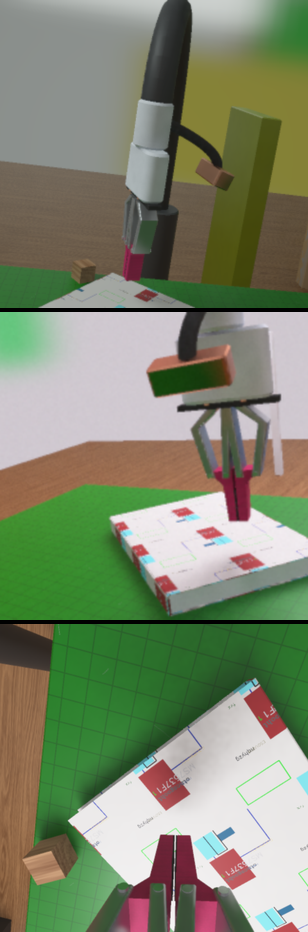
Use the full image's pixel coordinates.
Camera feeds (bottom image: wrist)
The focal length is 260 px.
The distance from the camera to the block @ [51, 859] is 0.20 metres.
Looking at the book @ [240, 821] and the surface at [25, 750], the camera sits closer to the book @ [240, 821].
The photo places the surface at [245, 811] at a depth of 0.18 metres.
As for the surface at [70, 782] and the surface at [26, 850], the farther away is the surface at [26, 850].
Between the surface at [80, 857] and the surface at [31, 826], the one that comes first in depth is the surface at [80, 857].
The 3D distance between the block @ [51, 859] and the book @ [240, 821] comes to 0.14 metres.
